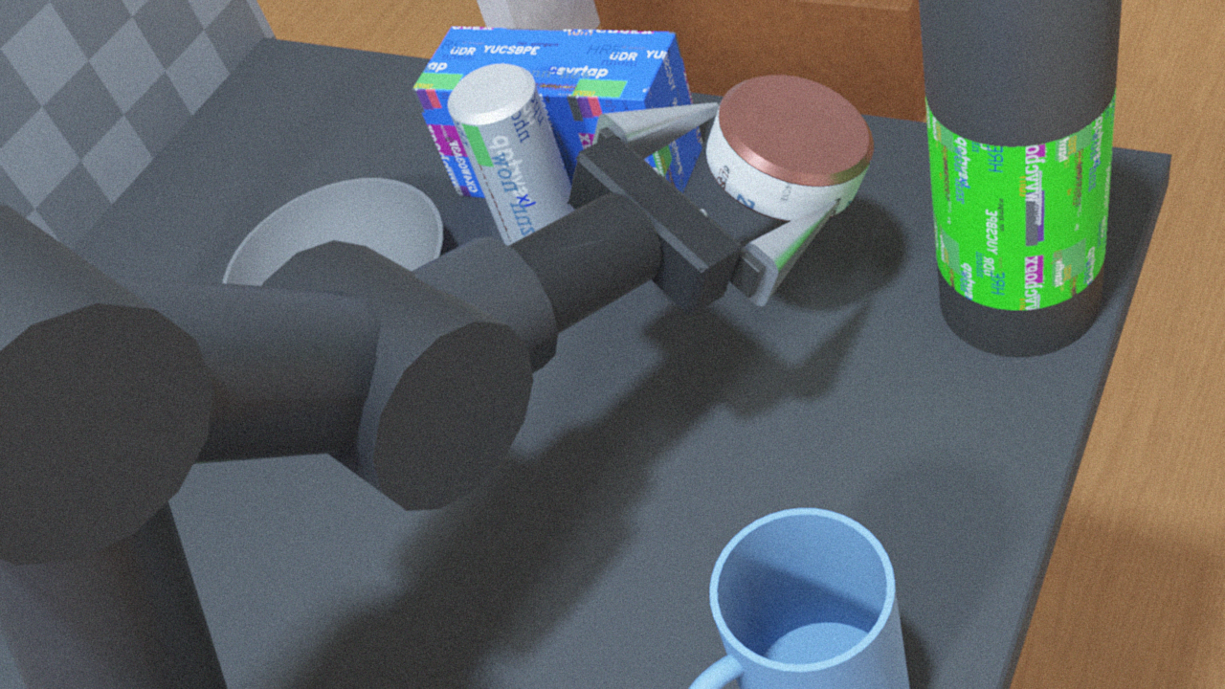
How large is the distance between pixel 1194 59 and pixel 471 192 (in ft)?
5.35

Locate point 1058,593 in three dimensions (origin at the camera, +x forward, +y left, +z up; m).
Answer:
(1.589, -0.540, -0.302)

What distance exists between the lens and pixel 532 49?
84.6cm

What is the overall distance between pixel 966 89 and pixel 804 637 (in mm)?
271

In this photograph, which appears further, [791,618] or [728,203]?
[728,203]

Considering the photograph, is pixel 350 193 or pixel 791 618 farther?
pixel 350 193

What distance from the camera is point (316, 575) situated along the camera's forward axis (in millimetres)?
737

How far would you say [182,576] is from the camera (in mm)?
473

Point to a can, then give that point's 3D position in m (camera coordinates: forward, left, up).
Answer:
(789, 146), at (0.679, -0.091, 0.102)

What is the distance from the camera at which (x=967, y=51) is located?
1.897ft

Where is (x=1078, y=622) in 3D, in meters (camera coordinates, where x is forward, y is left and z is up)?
(1.560, -0.553, -0.330)

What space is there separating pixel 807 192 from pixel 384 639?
0.32m

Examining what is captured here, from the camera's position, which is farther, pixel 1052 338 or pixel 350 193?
pixel 350 193

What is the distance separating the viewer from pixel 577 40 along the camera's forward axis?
2.758 ft

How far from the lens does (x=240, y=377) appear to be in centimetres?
45.4

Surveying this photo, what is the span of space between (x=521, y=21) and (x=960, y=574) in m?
1.83

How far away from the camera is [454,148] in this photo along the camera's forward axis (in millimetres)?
881

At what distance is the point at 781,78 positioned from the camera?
0.71 meters
